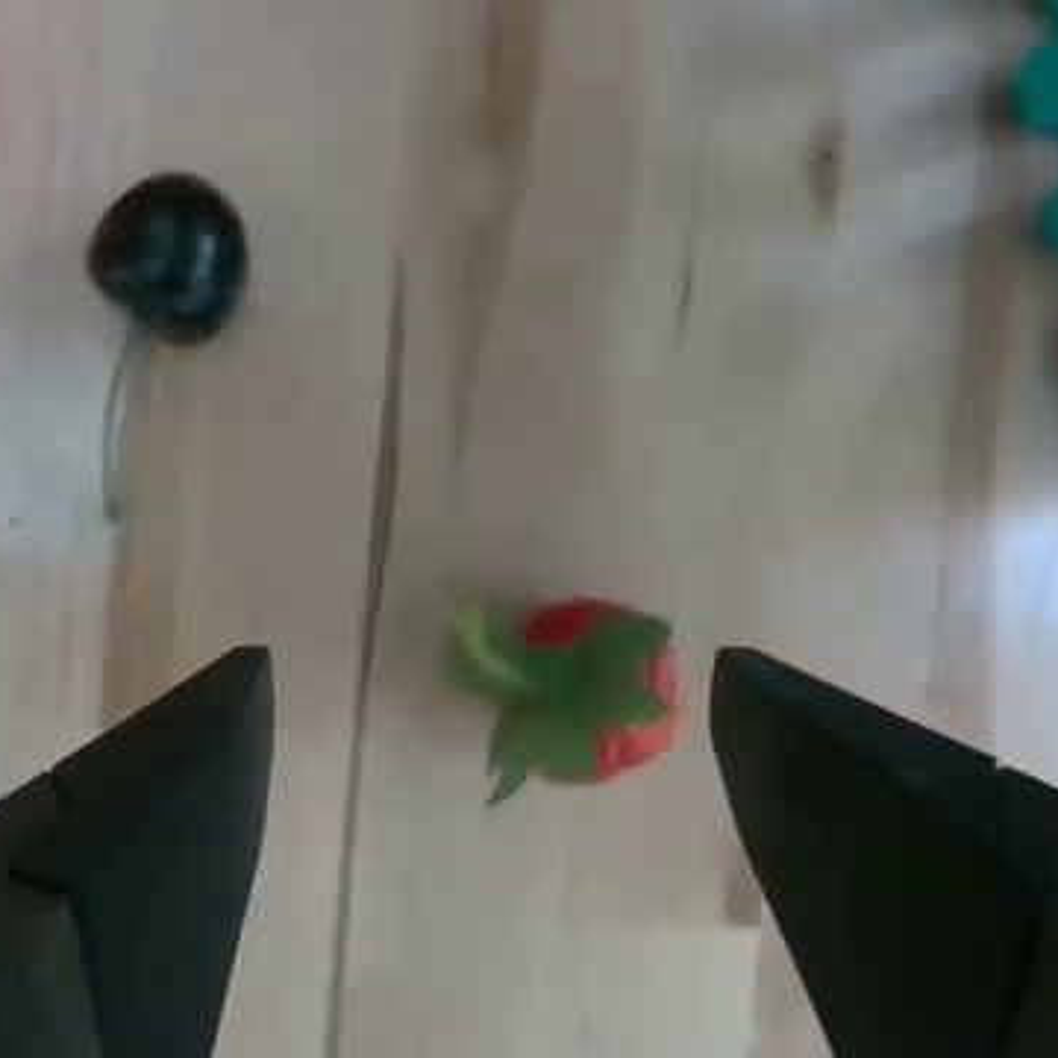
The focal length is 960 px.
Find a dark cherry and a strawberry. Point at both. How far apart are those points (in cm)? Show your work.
Dark cherry: pixel (168, 251), depth ≈ 14.2 cm
Strawberry: pixel (577, 692), depth ≈ 15.0 cm
Difference across the image ≈ 9.1 cm
Depth difference = 15.0 − 14.2 = 0.8 cm
Distance = √(difference across the image² + depth difference²) = √(9.1² + 0.8²) = 9.1 cm
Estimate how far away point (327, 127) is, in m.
0.167
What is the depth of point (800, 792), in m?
0.086
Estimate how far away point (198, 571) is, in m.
0.165
